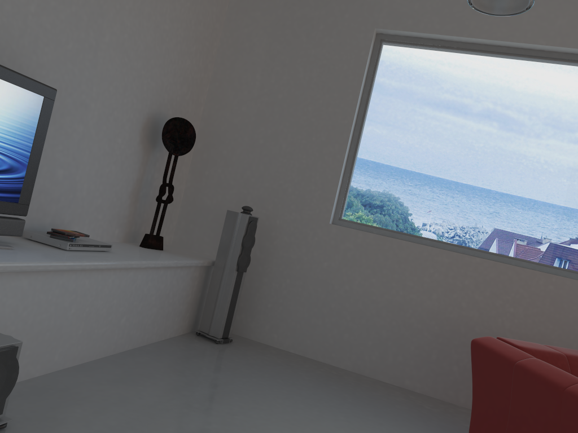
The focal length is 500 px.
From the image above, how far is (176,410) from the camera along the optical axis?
270cm

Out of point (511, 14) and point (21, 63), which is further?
point (511, 14)

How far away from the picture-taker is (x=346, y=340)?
4.34m

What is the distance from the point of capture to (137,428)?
239 cm

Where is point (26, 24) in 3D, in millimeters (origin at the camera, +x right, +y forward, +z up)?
(-1508, 2872, 1103)

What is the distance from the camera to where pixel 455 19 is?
4288 millimetres

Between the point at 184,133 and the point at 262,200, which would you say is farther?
the point at 262,200

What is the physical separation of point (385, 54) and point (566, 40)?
57.6 inches

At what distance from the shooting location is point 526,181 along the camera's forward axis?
163 inches

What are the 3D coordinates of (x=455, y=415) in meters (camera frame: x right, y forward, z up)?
(1.25, 3.75, -1.50)

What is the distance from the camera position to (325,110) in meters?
4.56

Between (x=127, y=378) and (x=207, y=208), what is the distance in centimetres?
212

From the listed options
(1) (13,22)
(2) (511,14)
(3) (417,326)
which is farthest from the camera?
(3) (417,326)

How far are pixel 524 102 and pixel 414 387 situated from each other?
255 cm

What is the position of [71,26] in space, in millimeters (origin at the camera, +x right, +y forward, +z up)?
(-1383, 3181, 1207)

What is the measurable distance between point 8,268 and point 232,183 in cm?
263

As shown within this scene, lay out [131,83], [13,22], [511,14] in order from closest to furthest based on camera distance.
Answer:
[13,22], [511,14], [131,83]

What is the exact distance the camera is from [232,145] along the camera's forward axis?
481 cm

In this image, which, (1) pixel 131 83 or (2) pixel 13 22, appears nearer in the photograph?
(2) pixel 13 22

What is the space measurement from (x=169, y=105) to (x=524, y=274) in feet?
10.7

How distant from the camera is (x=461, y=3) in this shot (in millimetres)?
4283

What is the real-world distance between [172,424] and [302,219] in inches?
93.5

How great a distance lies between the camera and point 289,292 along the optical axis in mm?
4522
